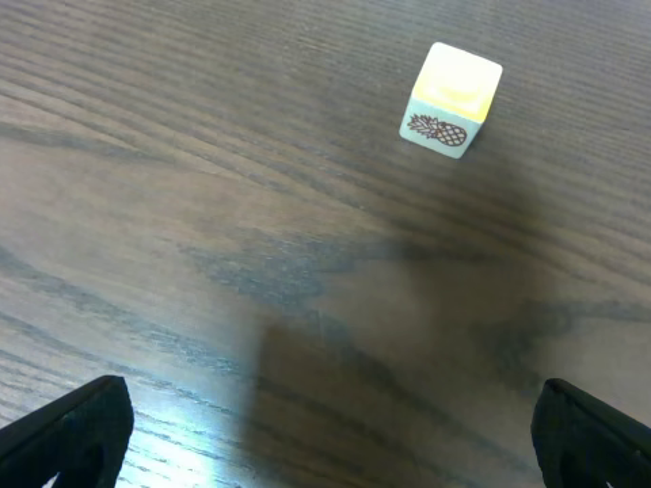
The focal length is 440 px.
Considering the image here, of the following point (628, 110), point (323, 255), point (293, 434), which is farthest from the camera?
point (628, 110)

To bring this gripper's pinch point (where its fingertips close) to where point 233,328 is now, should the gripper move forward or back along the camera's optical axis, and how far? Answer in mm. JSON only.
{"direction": "forward", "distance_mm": 76}

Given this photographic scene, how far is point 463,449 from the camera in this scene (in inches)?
6.31

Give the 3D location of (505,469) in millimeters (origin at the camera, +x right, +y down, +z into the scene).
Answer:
(65, 82, 159)

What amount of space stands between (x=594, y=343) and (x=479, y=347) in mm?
47

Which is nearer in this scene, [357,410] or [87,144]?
[357,410]

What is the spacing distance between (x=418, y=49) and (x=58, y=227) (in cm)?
18.1

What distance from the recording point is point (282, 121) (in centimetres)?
19.9

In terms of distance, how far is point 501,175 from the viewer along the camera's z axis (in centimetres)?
19.3

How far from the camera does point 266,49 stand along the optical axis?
210 mm

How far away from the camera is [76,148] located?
0.633 ft

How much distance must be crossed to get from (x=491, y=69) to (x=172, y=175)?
13.7 cm

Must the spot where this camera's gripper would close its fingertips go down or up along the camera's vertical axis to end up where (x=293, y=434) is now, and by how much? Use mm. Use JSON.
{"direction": "down", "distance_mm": 36}

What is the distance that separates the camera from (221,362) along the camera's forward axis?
168 mm

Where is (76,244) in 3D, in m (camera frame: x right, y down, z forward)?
(-0.102, 0.000, 0.180)

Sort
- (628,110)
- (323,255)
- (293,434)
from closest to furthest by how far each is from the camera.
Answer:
(293,434) < (323,255) < (628,110)

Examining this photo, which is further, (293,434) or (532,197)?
(532,197)

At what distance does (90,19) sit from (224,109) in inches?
3.34

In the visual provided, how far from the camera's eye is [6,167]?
0.622 feet

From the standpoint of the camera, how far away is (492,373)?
0.168 metres

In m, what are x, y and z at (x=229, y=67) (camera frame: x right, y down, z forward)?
(-0.045, -0.083, 0.207)

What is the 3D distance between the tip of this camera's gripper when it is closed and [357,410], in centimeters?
7.5

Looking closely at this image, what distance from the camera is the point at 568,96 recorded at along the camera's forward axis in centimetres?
20.6

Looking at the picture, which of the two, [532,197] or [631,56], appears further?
[631,56]

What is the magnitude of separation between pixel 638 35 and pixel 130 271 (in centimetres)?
26.6

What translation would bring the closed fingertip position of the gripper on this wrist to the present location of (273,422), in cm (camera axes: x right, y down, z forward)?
(-1.9, 3.2, 6.7)

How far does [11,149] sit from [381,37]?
0.177m
